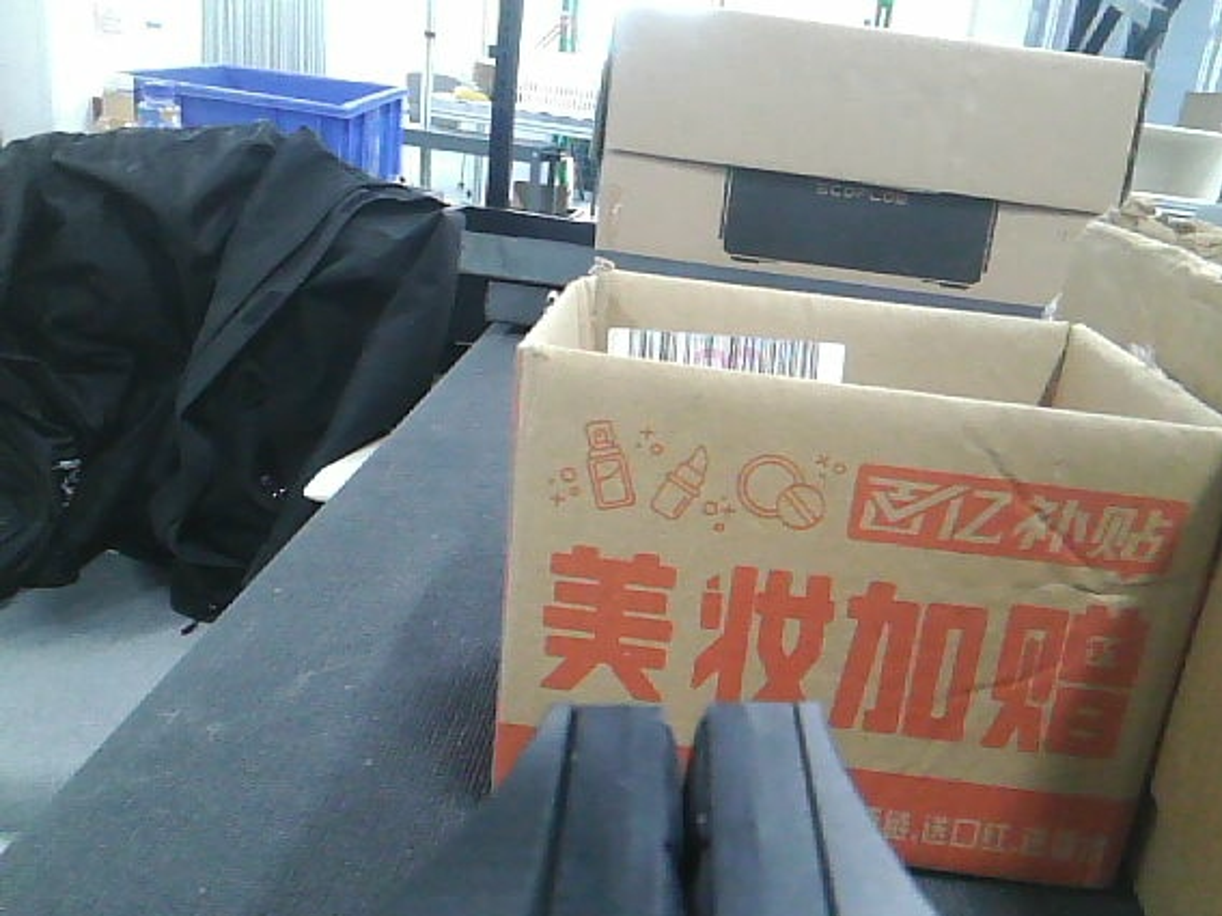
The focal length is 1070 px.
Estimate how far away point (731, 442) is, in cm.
30.0
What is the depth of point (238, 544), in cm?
111.3
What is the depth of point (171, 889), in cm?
31.1
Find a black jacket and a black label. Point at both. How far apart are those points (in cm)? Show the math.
Black jacket: pixel (195, 345), depth ≈ 106.1 cm
Black label: pixel (858, 225), depth ≈ 92.6 cm
Difference in the image plane ≈ 63.7 cm
Depth difference = 106.1 - 92.6 = 13.5 cm
Total distance = √(difference in the image plane² + depth difference²) = √(63.7² + 13.5²) = 65.1 cm
